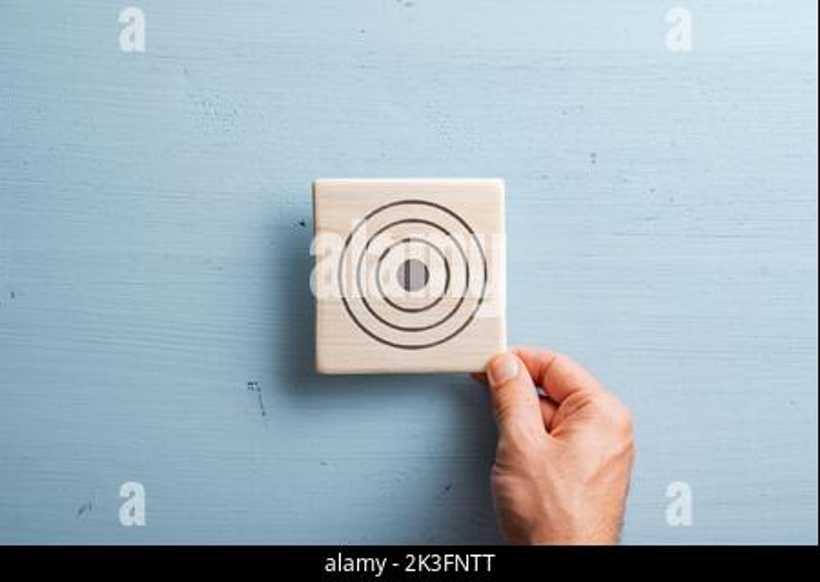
Input: Looking at the wooden square block, how wide is it?
(a) 6.6 centimeters
(b) 13.2 centimeters
Output: b
Input: Tell me the distance from the viewpoint to the wooden square block.
(a) 132.2 centimeters
(b) 28.7 centimeters
(c) 47.8 centimeters
(d) 79.4 centimeters
Output: d
